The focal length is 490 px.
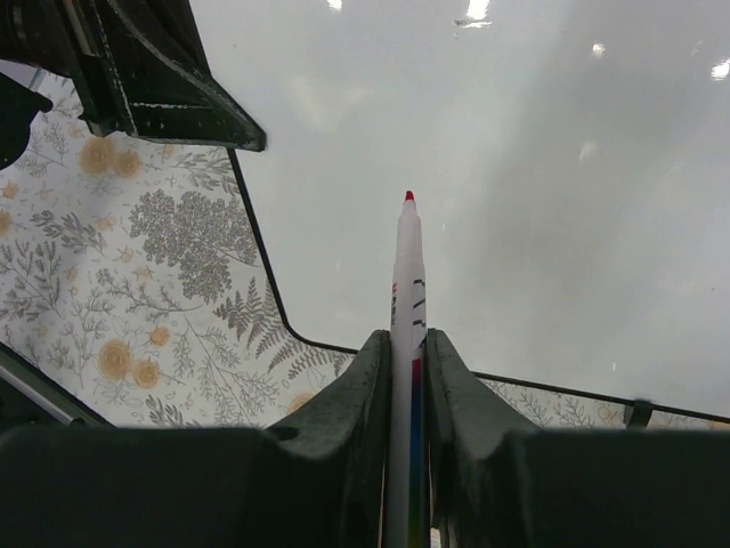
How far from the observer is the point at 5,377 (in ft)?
1.81

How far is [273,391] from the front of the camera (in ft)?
1.51

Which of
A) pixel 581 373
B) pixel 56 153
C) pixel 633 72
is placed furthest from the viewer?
pixel 56 153

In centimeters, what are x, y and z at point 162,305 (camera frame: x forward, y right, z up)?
(50.9, -19.9, -3.1)

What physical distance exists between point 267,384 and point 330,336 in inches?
3.46

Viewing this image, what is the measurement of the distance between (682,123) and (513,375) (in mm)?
222

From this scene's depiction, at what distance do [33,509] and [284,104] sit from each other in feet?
0.95

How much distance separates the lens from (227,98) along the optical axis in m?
0.30

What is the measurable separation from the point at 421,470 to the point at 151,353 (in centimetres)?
46.0

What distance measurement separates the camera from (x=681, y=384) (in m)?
0.34

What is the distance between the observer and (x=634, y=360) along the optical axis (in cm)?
34.8

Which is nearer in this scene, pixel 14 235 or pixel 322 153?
pixel 322 153

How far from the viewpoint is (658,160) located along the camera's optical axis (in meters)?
0.25

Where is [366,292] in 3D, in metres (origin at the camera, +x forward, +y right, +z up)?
(0.376, 0.002, -0.014)

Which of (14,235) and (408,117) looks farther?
(14,235)

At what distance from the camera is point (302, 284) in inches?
15.40

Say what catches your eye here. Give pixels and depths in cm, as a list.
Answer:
- red-tipped marker (408, 287): 14.5 cm

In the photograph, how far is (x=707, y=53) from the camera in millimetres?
214
